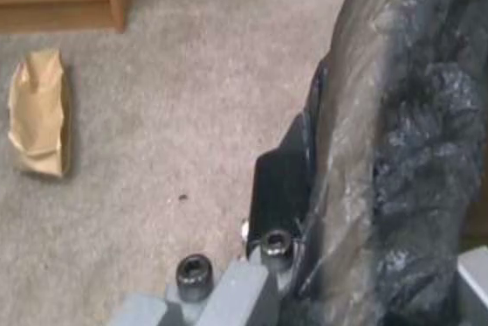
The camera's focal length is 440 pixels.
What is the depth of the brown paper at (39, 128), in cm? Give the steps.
Physical span: about 19.0 cm
Edges: (39, 51), (39, 172)
Span in pixels = 172 - 51 = 121 px
Distance from the camera = focal length * physical span / span in pixels = 440 * 19.0 / 121 = 69.1 cm
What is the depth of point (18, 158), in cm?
65.6
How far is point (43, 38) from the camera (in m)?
0.86
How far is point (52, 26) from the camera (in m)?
0.88
